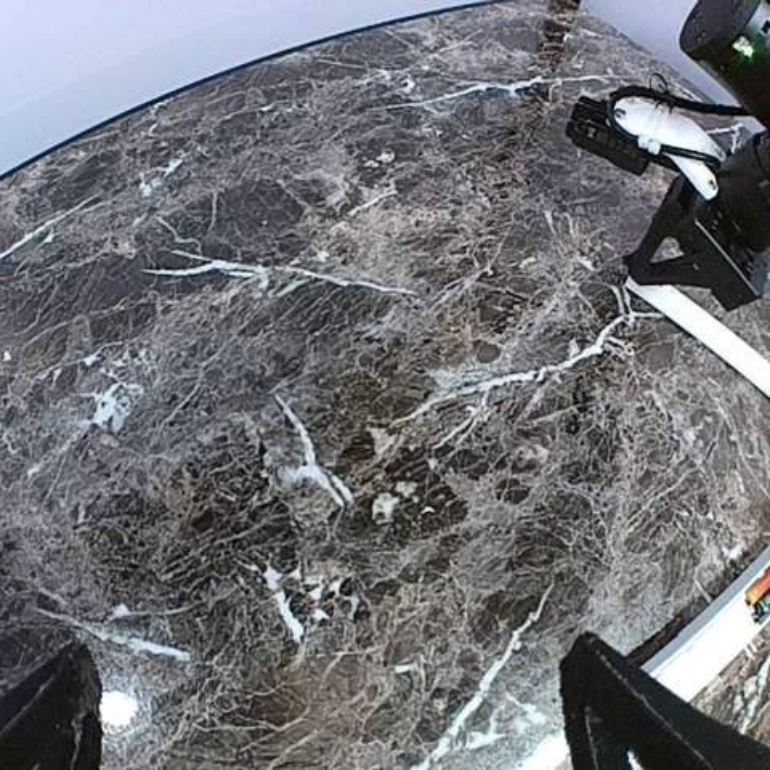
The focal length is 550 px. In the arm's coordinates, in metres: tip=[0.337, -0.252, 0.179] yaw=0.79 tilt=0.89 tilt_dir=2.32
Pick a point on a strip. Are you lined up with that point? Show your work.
Strip: at (666, 300)
Going straight down, the gripper lands at: (315, 659)
Offset right in the picture ≈ 0.249 m
Offset up in the picture ≈ 0.210 m
Picture right, in the arm's axes = (cos(yaw), sin(yaw)) = (cos(0.79), sin(0.79)) = (0.704, 0.710)
Picture up, in the arm's axes = (-sin(yaw), cos(yaw)) = (-0.710, 0.704)
Move = offset right × picture right + offset up × picture up = 0.249 × (0.704, 0.710) + 0.210 × (-0.710, 0.704) = (0.026, 0.325) m
New position = tip + move = (0.337, -0.252) + (0.026, 0.325) = (0.363, 0.073) m
Distance to move = √(0.026² + 0.325²) = 0.326 m
Lined up (within 0.02 m)? 0.326 ≥ 0.02, so no
